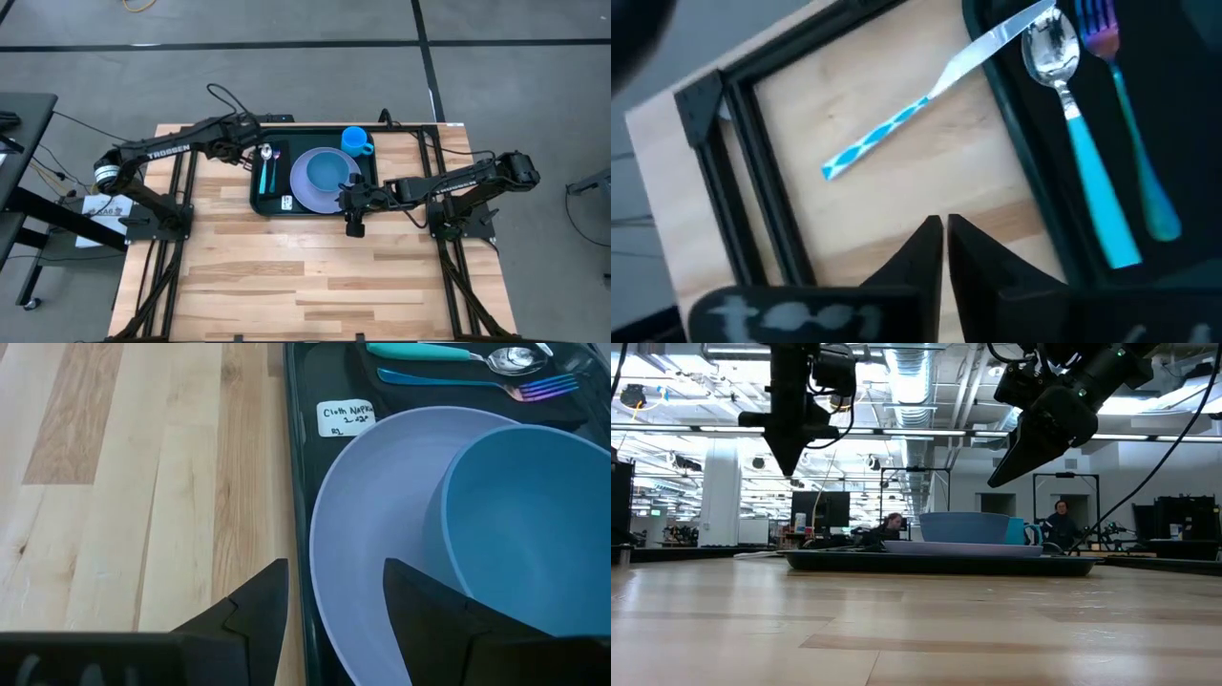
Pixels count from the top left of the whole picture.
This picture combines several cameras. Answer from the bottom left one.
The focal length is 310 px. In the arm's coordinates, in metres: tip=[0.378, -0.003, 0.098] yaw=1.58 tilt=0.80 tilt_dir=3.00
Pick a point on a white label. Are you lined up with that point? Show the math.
White label: at (347, 416)
Where the gripper would land if lowered straight down: (302, 606)
Gap right in the image ~ 0.038 m
Gap up in the image ~ 0.162 m
Image right, in the arm's axes = (cos(yaw), sin(yaw)) = (cos(1.58), sin(1.58)) = (-0.009, 1.000)
Image up, in the arm's axes = (-sin(yaw), cos(yaw)) = (-1.000, -0.009)
Move = gap right * image right + gap up * image up = 0.038 * (-0.009, 1.000) + 0.162 * (-1.000, -0.009) = (-0.162, 0.037) m
Target = tip + move = (0.378, -0.003) + (-0.162, 0.037) = (0.216, 0.034) m
Distance to move = sqrt((-0.162)**2 + 0.037**2) = 0.166 m
Lined up (within 0.02 m)? 0.166 >= 0.02, so no
